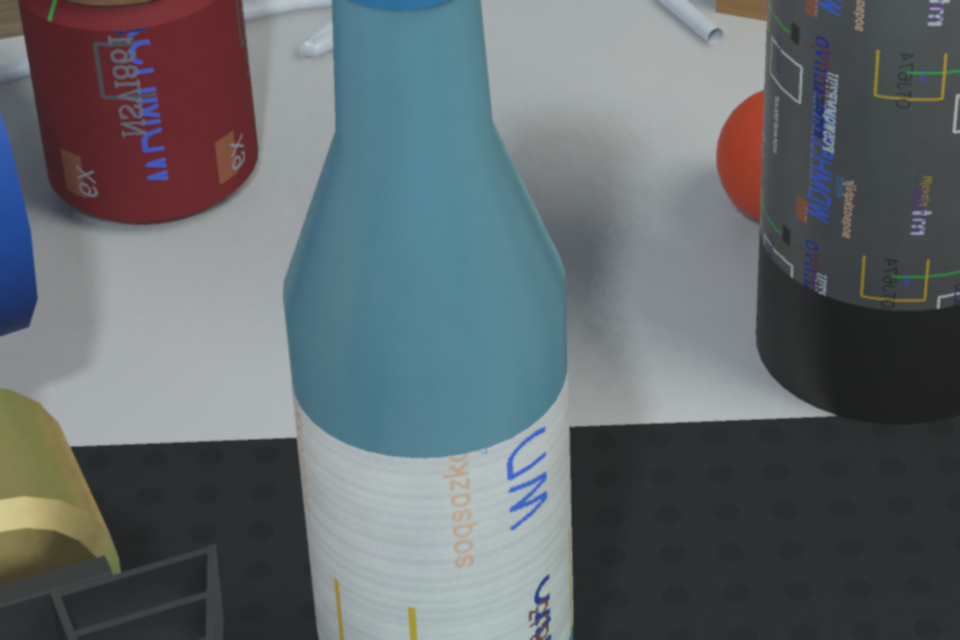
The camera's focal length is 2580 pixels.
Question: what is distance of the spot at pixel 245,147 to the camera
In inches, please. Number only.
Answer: 31.8

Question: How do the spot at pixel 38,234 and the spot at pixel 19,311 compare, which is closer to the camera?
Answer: spot at pixel 19,311

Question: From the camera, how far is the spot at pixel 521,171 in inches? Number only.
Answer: 32.3

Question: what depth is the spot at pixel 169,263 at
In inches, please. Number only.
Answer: 31.1

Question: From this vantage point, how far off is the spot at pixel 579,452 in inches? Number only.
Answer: 28.0

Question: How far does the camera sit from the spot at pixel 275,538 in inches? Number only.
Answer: 27.1

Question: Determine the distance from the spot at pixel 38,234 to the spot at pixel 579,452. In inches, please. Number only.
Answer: 7.8

